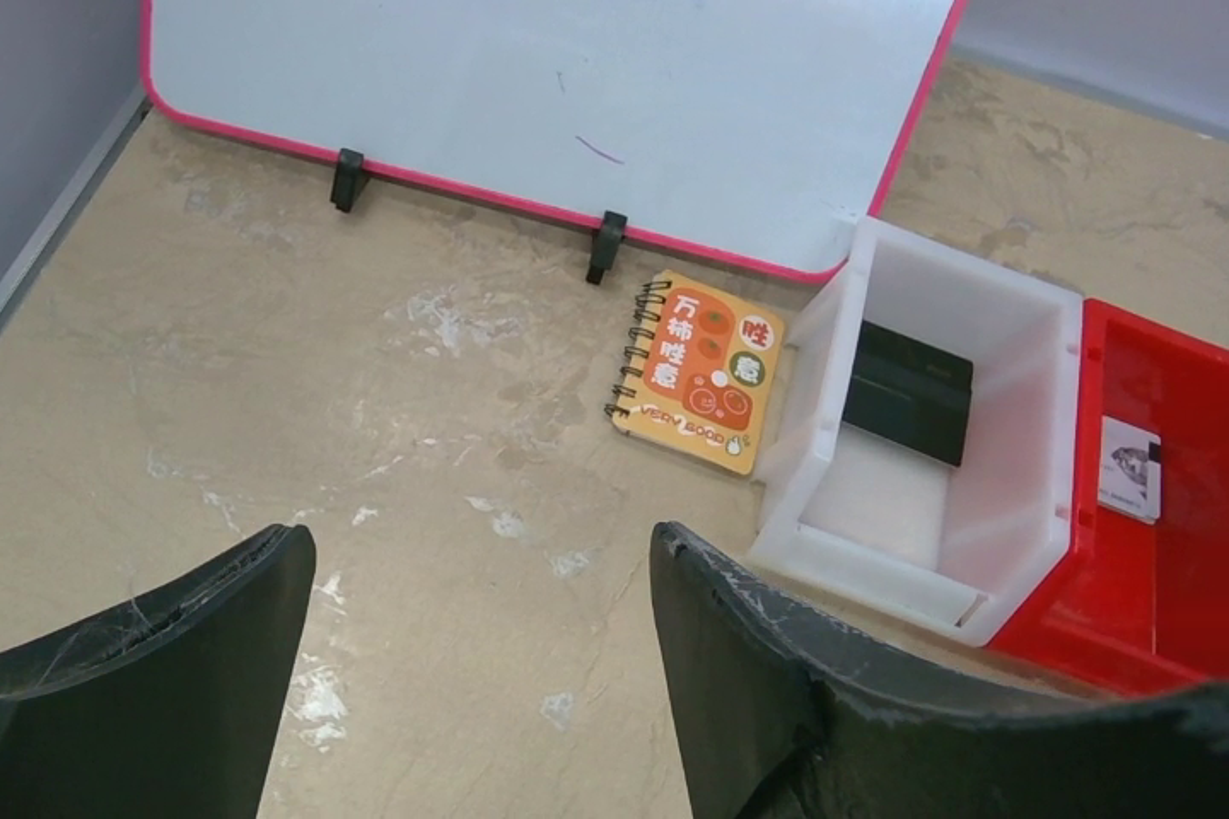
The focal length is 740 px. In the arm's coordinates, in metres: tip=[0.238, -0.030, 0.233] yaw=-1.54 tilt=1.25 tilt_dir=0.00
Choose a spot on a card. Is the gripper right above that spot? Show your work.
Card: at (1130, 473)
Spot straight below the gripper: (453, 655)
Offset right in the picture ≈ 0.381 m
Offset up in the picture ≈ 0.099 m
Picture right, in the arm's axes = (cos(yaw), sin(yaw)) = (cos(-1.54), sin(-1.54)) = (0.031, -1.000)
Picture up, in the arm's axes = (-sin(yaw), cos(yaw)) = (1.000, 0.031)
Move = offset right × picture right + offset up × picture up = 0.381 × (0.031, -1.000) + 0.099 × (1.000, 0.031) = (0.111, -0.378) m
New position = tip + move = (0.238, -0.030) + (0.111, -0.378) = (0.349, -0.408) m
Length of the move = √(0.111² + (-0.378)²) = 0.394 m
Lined up (within 0.02 m)? 0.394 ≥ 0.02, so no
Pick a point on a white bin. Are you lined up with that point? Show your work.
White bin: at (924, 538)
Spot straight below the gripper: (453, 655)
Offset right in the picture ≈ 0.252 m
Offset up in the picture ≈ 0.061 m
Picture right, in the arm's axes = (cos(yaw), sin(yaw)) = (cos(-1.54), sin(-1.54)) = (0.031, -1.000)
Picture up, in the arm's axes = (-sin(yaw), cos(yaw)) = (1.000, 0.031)
Move = offset right × picture right + offset up × picture up = 0.252 × (0.031, -1.000) + 0.061 × (1.000, 0.031) = (0.069, -0.250) m
New position = tip + move = (0.238, -0.030) + (0.069, -0.250) = (0.307, -0.280) m
Length of the move = √(0.069² + (-0.250)²) = 0.259 m
Lined up (within 0.02 m)? 0.259 ≥ 0.02, so no
